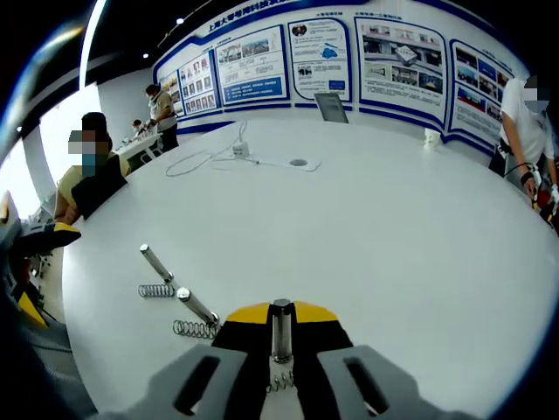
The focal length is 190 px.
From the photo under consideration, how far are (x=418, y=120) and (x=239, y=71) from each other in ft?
7.672

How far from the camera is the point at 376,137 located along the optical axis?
605 mm

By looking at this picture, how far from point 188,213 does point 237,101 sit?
8.766 feet

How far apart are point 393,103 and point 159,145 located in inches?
108.63

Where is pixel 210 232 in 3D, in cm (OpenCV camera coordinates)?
(-10.5, 2.3, 25.4)

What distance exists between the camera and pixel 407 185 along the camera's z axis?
0.317m

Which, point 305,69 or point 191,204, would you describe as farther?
point 305,69

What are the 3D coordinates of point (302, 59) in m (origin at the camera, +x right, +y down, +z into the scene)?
(0.225, -1.767, 1.512)

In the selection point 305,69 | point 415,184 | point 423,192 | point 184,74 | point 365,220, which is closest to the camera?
point 365,220

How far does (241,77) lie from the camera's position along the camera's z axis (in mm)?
1989

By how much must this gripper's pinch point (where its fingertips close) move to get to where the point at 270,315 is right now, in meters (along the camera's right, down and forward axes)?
(-0.011, -0.007, -0.034)

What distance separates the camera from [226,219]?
0.275 meters

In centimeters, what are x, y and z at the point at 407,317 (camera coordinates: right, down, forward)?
(12.4, 10.0, 13.1)

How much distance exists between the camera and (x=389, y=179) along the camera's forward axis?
0.337 metres

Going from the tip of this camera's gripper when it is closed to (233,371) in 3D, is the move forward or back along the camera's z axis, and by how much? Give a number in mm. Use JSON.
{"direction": "back", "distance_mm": 78}

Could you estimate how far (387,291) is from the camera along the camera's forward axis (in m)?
0.158

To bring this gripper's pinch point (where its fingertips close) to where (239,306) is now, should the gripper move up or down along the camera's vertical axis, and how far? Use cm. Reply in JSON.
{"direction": "down", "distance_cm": 2.8}

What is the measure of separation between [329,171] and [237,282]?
29.2 cm

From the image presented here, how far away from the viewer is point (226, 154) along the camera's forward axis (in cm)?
52.8

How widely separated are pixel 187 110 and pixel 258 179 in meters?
3.731

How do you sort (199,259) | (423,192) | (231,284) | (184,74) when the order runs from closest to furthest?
1. (231,284)
2. (199,259)
3. (423,192)
4. (184,74)

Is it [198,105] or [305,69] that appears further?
[198,105]

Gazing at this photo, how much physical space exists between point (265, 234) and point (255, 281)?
0.073m

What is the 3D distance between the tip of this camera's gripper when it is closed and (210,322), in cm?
8.4

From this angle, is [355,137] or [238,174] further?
[355,137]

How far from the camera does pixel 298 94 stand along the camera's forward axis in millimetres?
1842

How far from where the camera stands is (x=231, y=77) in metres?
2.044
